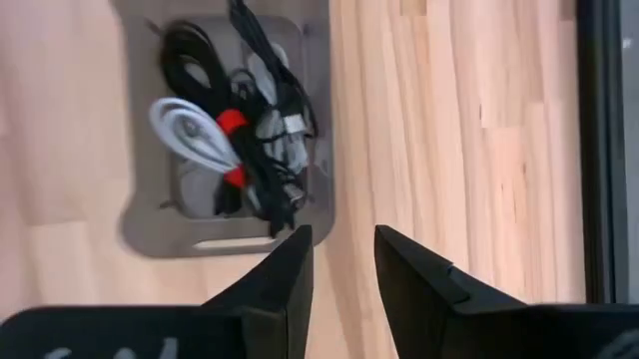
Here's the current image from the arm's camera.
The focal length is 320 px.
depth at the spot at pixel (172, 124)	10.4 in
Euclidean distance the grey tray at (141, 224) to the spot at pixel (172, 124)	3.6 in
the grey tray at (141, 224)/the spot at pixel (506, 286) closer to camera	the grey tray at (141, 224)
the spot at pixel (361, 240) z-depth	11.9 in
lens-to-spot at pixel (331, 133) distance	11.5 in
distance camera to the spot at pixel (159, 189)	10.9 in
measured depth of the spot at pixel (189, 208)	11.0 in
